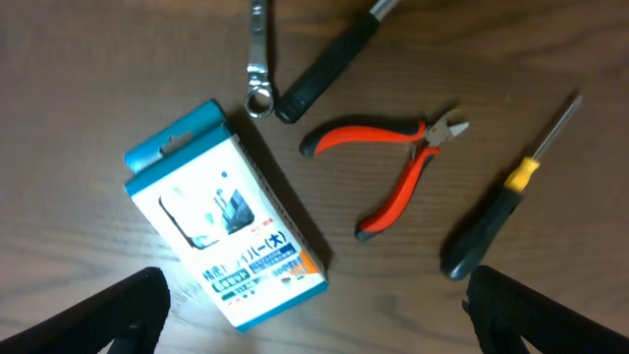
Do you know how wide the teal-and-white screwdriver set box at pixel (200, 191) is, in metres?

0.076 m

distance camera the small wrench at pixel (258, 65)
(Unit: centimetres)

19.1 cm

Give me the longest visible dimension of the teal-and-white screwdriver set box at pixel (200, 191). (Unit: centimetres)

14.7 cm

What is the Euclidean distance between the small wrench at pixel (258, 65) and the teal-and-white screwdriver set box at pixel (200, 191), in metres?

0.085 m

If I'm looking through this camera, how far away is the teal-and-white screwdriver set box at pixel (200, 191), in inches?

7.8 in

